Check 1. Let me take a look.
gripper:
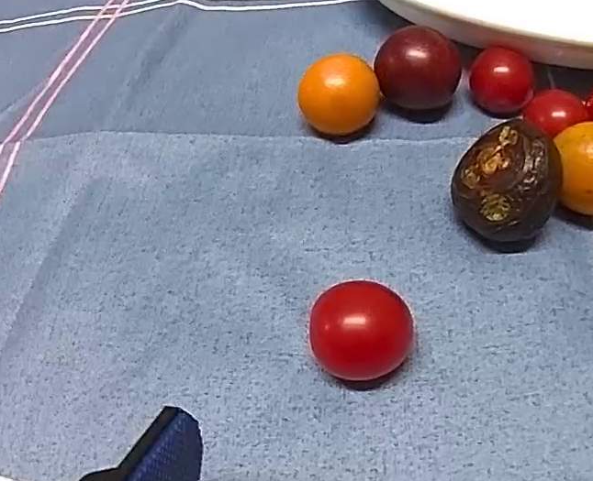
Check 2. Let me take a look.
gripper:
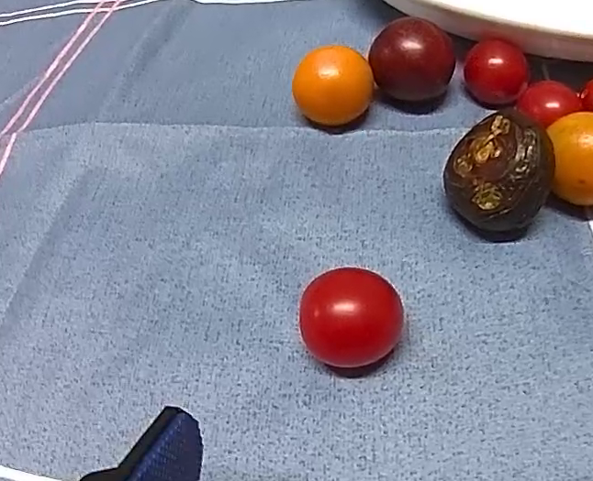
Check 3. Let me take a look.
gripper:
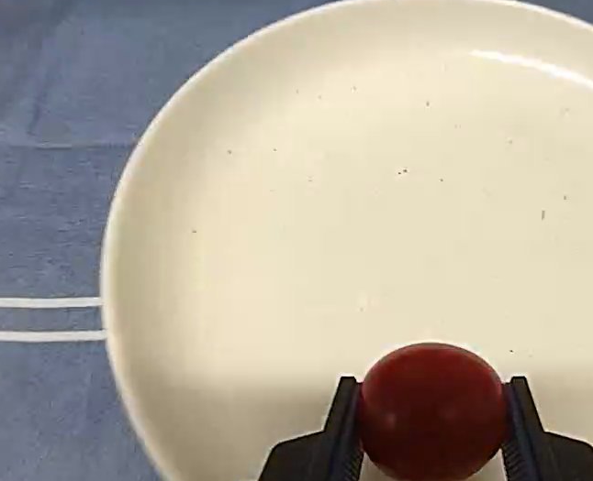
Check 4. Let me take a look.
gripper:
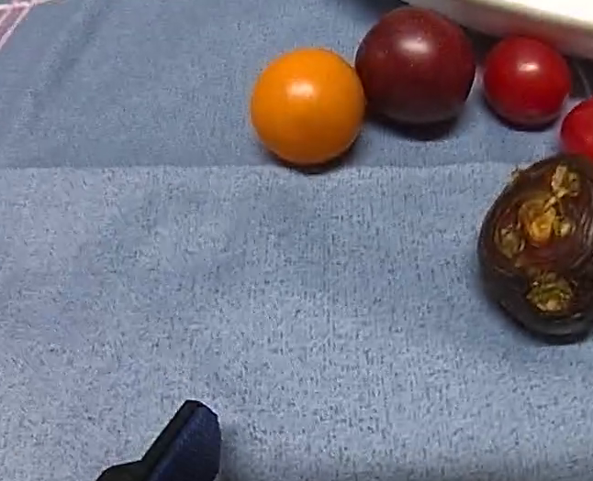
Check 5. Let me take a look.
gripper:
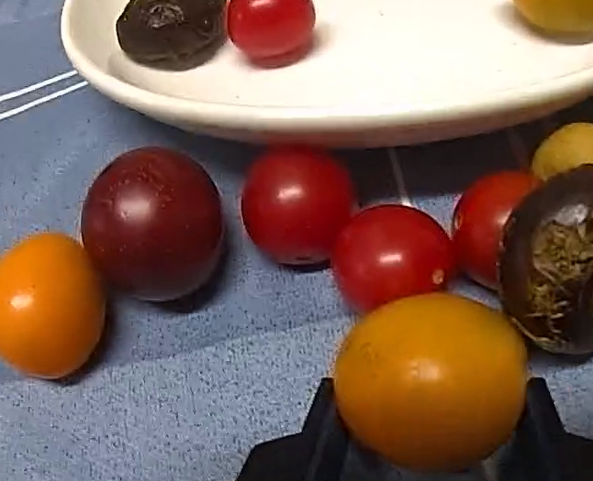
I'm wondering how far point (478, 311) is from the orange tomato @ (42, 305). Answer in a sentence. From the orange tomato @ (42, 305) to point (478, 311) it is 4.1 inches.
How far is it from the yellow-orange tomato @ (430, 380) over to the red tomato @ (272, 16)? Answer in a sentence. The yellow-orange tomato @ (430, 380) and the red tomato @ (272, 16) sit about 5.3 inches from each other.
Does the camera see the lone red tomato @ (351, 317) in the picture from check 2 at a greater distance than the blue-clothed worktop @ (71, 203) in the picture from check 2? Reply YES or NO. NO.
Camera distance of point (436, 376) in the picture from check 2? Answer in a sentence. Point (436, 376) in the picture from check 2 lies at roughly 6.5 inches from the camera.
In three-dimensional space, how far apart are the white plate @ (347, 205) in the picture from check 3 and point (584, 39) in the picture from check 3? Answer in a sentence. From the white plate @ (347, 205) in the picture from check 3 to point (584, 39) in the picture from check 3 it is 5.4 inches.
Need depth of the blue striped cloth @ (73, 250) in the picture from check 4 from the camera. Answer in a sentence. Measured from the camera, the blue striped cloth @ (73, 250) in the picture from check 4 is 6.7 inches away.
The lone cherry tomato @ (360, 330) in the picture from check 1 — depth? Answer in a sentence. The depth of the lone cherry tomato @ (360, 330) in the picture from check 1 is 6.1 inches.
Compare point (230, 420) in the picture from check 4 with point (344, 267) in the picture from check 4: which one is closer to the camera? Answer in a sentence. Of point (230, 420) in the picture from check 4 and point (344, 267) in the picture from check 4, the camera is closer to point (230, 420) in the picture from check 4.
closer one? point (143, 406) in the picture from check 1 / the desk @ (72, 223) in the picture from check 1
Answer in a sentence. Of point (143, 406) in the picture from check 1 and the desk @ (72, 223) in the picture from check 1, the shallower in depth is point (143, 406) in the picture from check 1.
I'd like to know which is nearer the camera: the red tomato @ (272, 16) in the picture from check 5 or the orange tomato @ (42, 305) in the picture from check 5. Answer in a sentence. Comparing how far the red tomato @ (272, 16) in the picture from check 5 and the orange tomato @ (42, 305) in the picture from check 5 are from the camera, the nearer is the orange tomato.
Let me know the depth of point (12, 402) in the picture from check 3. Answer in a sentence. Point (12, 402) in the picture from check 3 has a depth from the camera of 7.0 inches.
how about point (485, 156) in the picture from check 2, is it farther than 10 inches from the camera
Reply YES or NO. NO.
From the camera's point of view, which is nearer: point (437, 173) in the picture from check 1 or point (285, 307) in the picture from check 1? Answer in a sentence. Of point (437, 173) in the picture from check 1 and point (285, 307) in the picture from check 1, the one in front from the camera's view is point (285, 307) in the picture from check 1.
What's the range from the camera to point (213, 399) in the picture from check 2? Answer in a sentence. The z-distance from the camera to point (213, 399) in the picture from check 2 is 6.8 inches.
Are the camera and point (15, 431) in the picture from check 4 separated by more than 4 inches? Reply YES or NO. YES.
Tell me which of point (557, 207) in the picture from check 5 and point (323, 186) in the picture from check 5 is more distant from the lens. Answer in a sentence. Checking point (557, 207) in the picture from check 5 against point (323, 186) in the picture from check 5, the farther from the camera turns out to be point (323, 186) in the picture from check 5.
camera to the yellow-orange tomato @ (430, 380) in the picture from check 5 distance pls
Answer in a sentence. The yellow-orange tomato @ (430, 380) in the picture from check 5 is at a depth of 3.6 inches.
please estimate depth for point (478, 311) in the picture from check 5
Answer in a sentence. From where the picture was taken, point (478, 311) in the picture from check 5 is about 4.0 inches away.
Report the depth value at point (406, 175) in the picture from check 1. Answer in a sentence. Looking through the camera, point (406, 175) in the picture from check 1 is about 8.9 inches away.
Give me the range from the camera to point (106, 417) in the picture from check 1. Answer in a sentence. The scene depth at point (106, 417) in the picture from check 1 is 6.9 inches.
